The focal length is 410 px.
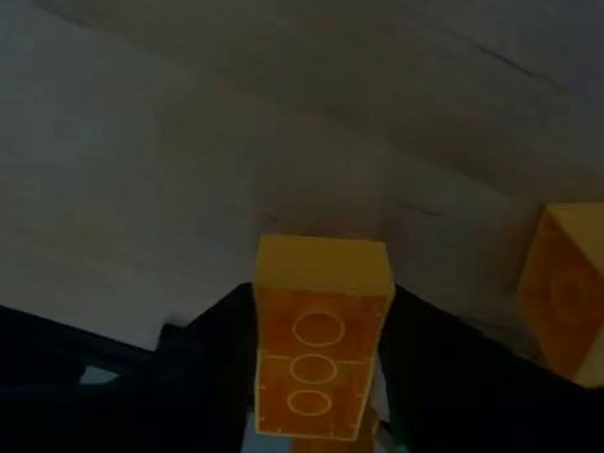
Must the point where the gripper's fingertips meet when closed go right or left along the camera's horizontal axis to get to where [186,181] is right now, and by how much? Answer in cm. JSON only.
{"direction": "left", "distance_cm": 3.5}

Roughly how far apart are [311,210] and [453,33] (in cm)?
5.1

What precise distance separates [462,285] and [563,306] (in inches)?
1.09

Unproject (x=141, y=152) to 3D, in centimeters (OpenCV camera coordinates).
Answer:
(-4.0, -1.9, 10.0)

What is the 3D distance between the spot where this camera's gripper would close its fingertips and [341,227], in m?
0.02

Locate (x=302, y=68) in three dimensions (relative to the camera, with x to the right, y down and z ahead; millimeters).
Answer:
(0, -34, 87)

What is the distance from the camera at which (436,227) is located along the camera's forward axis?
0.11 metres

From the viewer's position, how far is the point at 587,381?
0.311 ft

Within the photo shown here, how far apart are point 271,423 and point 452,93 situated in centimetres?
9.8

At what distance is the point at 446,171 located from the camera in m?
0.10

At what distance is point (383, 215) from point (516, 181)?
0.03m

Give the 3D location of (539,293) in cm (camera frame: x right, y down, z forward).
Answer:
(6.1, 1.7, 10.7)

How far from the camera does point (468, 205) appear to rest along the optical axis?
0.11 metres

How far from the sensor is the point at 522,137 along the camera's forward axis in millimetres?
95

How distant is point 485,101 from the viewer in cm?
9.0

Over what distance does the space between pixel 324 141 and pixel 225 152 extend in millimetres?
24

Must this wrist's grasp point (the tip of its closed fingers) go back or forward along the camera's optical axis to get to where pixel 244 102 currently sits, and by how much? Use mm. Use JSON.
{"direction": "back", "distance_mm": 17}

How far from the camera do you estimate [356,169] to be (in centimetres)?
10.1

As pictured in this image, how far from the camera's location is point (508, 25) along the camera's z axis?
8.1cm

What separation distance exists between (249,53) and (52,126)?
5.3 cm

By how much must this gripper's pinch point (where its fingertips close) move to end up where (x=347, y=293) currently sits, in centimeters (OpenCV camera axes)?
(0.6, -0.3, -1.5)

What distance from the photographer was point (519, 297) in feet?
0.38
